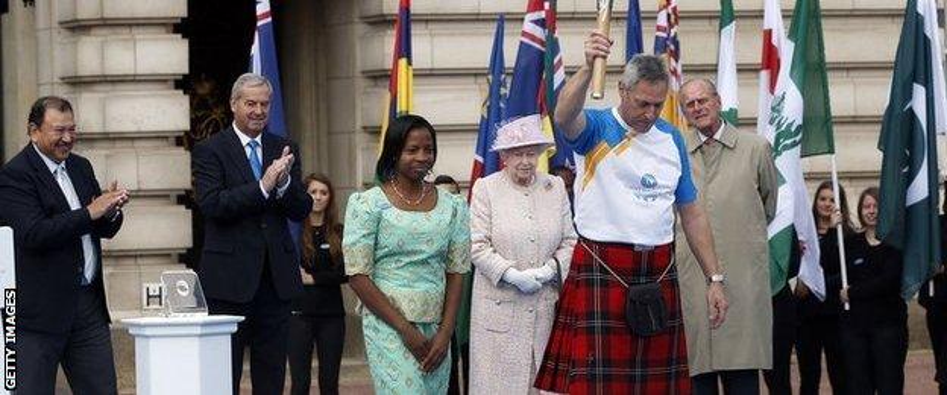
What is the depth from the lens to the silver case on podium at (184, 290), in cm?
1310.2
